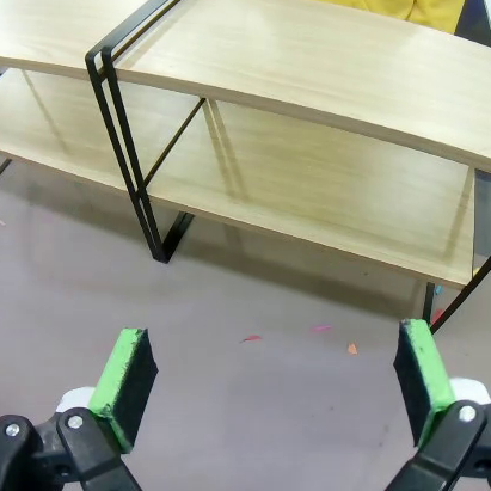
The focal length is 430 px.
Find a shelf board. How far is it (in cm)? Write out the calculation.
Position in the image: (392, 204)
Edges: (175, 145), (474, 229)
Span in pixels = sqrt((474 - 175)**2 + (229 - 145)**2) = 311 px
Actual span ~ 39.6 cm
Depth = focal length * actual span / span in pixels = 430 * 39.6 / 311 = 54.8 cm
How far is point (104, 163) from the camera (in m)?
0.540
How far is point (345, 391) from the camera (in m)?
0.526
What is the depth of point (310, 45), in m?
0.389
